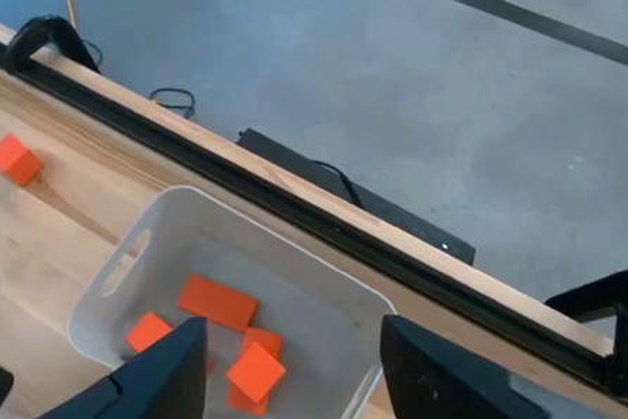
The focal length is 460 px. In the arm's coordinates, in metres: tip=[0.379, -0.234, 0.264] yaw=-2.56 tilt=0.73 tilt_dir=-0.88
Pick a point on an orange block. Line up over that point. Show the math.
Orange block: pixel (214, 302)
Spot straight below the gripper: (303, 400)
Offset right in the image ~ -0.070 m
Offset up in the image ~ 0.074 m
Image right, in the arm's axes = (cos(yaw), sin(yaw)) = (cos(-2.56), sin(-2.56)) = (-0.836, -0.549)
Image up, in the arm's axes = (-sin(yaw), cos(yaw)) = (0.549, -0.836)
Move = offset right * image right + offset up * image up = -0.070 * (-0.836, -0.549) + 0.074 * (0.549, -0.836) = (0.099, -0.023) m
New position = tip + move = (0.379, -0.234) + (0.099, -0.023) = (0.478, -0.257) m
Distance to move = sqrt(0.099**2 + (-0.023)**2) = 0.102 m
Lined up already (within 0.02 m)? 0.102 >= 0.02, so no
